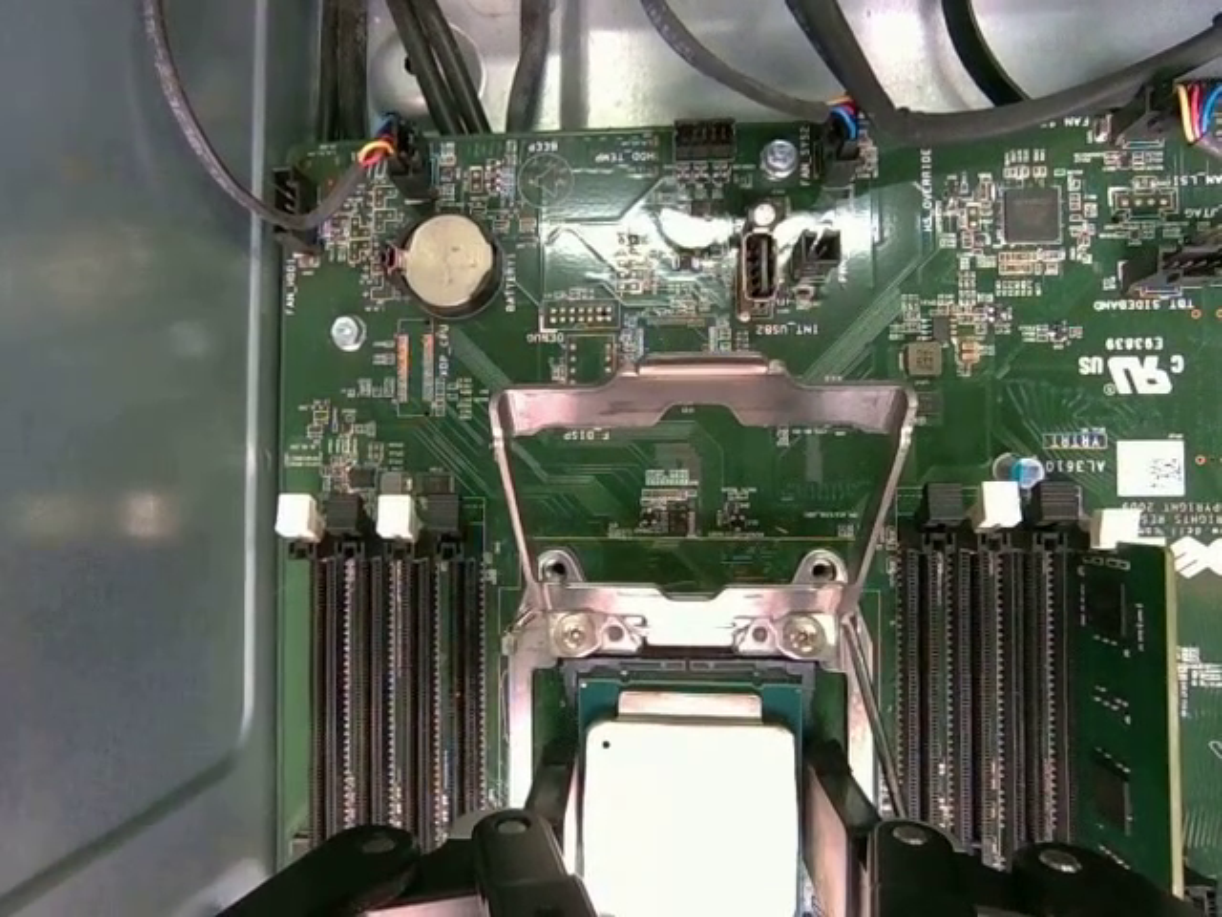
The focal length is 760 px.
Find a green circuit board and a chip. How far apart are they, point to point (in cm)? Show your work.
Green circuit board: pixel (974, 287), depth ~ 15.7 cm
Chip: pixel (1028, 209), depth ~ 15.6 cm
Difference in the image plane ~ 2.0 cm
Depth difference = 15.7 - 15.6 = 0.1 cm
Total distance = sqrt(difference in the image plane**2 + depth difference**2) = sqrt(2.0**2 + 0.1**2) = 2.0 cm
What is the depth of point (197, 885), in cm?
14.3
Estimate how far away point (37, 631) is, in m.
0.107
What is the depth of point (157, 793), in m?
0.131
